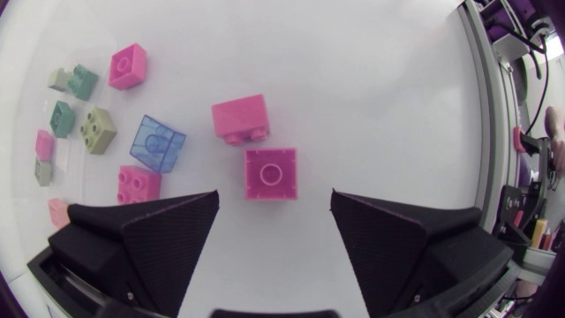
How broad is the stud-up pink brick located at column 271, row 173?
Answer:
3 centimeters
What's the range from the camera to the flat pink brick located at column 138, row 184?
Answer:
12 centimeters
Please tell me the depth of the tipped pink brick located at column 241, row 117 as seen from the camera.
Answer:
11 centimeters
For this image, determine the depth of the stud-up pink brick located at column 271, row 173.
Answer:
12 centimeters
